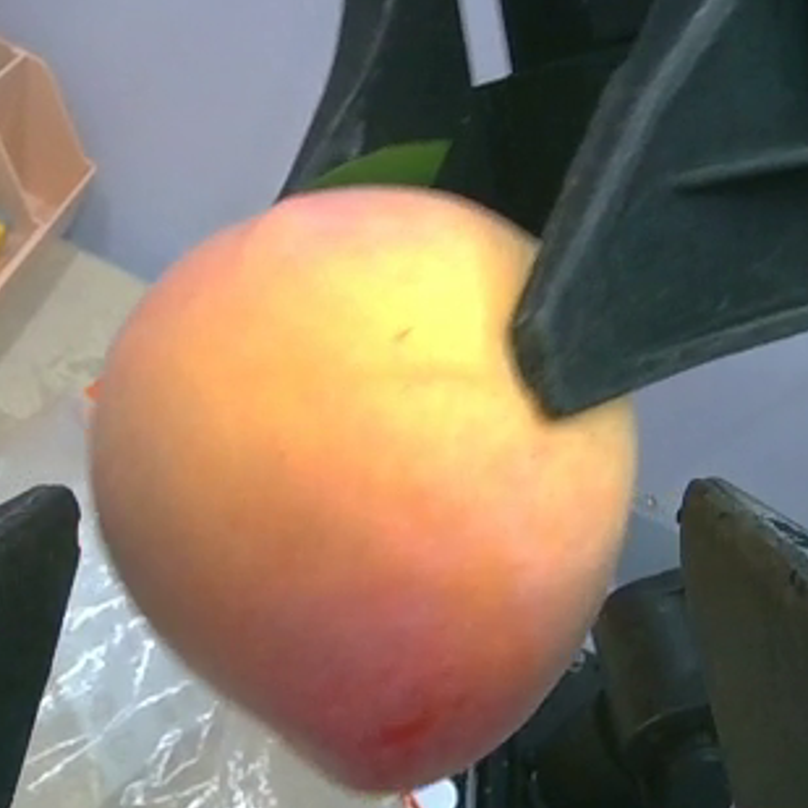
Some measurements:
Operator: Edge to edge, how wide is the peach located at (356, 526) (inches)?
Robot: 2.1 in
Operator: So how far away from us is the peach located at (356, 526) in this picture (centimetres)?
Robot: 11.0 cm
